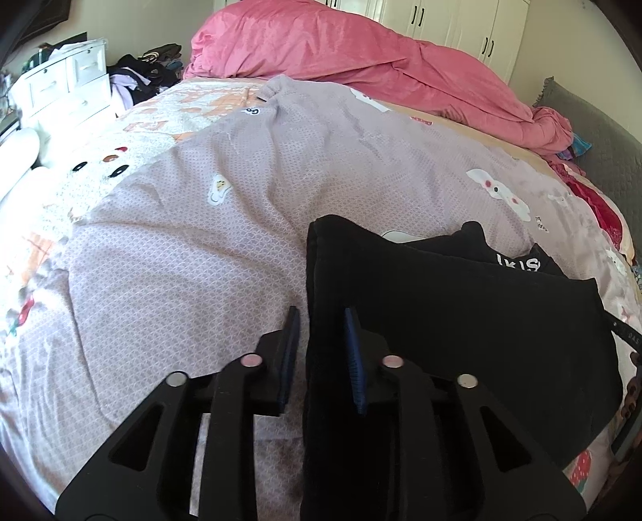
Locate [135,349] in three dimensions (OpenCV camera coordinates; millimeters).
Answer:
(-115, 58, 113)

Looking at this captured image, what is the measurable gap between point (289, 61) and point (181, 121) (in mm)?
477

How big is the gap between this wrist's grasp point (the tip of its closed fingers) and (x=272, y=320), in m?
0.030

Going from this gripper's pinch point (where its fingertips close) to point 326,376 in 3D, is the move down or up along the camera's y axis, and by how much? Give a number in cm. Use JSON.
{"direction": "down", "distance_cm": 1.9}

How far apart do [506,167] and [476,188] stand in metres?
0.244

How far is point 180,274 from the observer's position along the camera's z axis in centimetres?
14.9

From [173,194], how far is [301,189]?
0.122m

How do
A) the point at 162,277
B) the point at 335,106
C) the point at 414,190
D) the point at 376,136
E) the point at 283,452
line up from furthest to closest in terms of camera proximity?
the point at 335,106
the point at 376,136
the point at 414,190
the point at 162,277
the point at 283,452

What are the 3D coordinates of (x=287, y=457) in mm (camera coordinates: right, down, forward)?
(-17, 103, 94)

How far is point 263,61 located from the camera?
0.606 meters

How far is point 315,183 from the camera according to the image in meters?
0.229

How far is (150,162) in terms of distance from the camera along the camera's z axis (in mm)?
233

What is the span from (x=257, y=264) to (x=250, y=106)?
1.340 ft

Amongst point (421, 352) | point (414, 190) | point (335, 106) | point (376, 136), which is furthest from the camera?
point (335, 106)

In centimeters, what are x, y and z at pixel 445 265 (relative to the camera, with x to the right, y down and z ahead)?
(9.1, 0.7, 16.4)

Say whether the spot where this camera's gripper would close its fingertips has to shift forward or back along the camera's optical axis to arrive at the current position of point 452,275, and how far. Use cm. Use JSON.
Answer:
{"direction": "forward", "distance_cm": 2.9}

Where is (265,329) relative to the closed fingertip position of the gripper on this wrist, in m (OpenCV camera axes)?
(-0.032, 0.008, 0.006)

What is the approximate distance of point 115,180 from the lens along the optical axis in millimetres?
219

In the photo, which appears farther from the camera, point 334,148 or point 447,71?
point 447,71

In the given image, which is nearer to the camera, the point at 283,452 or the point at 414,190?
the point at 283,452

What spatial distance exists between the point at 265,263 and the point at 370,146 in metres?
0.237

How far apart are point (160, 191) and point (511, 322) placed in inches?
12.87

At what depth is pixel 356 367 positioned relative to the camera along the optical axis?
7.8cm

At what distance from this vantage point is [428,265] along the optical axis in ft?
0.523

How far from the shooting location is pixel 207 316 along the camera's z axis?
13.7 cm

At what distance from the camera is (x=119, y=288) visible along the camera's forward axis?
0.437 feet

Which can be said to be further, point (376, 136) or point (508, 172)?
point (508, 172)
